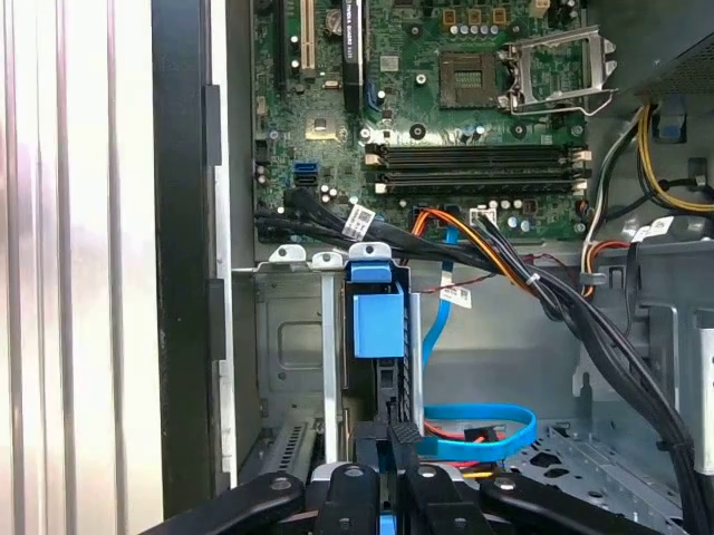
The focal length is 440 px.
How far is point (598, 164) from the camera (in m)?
0.331
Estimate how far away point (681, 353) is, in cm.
23.3
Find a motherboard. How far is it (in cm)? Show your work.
Location: (391, 112)
Edges: (254, 119), (585, 119)
Apparent size = 585 - 254 = 331 px
Actual size ≈ 24.3 cm
Depth = focal length × actual size / apparent size = 440 × 24.3 / 331 = 32.3 cm
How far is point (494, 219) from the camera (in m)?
0.300
